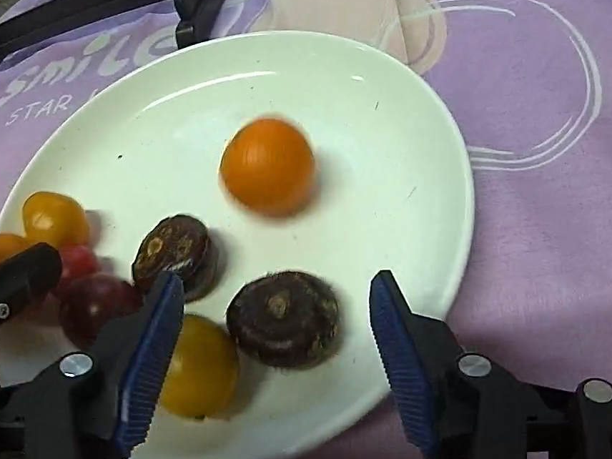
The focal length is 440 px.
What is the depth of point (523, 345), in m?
0.140
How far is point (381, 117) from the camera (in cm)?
22.7
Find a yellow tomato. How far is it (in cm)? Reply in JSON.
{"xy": [199, 366], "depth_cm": 13.9}
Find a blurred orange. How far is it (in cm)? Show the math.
Pixel: (267, 166)
Edges: (240, 128), (300, 212)
Apparent span = √((300 - 240)² + (212 - 128)²) = 103 px
Actual span ≈ 4.8 cm
Depth = focal length × actual span / apparent span = 440 × 4.8 / 103 = 20.5 cm
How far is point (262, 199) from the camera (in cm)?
19.4
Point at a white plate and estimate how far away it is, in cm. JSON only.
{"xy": [203, 81], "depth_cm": 28.7}
